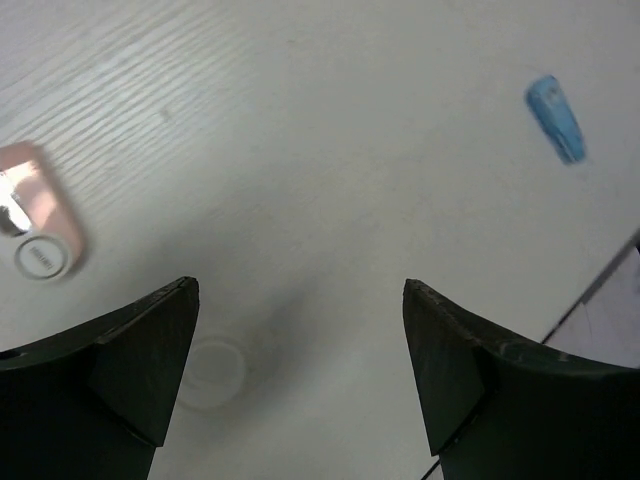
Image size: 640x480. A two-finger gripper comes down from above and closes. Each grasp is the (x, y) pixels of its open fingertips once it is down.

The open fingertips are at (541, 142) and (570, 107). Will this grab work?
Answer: Yes

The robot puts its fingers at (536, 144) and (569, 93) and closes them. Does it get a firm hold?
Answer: Yes

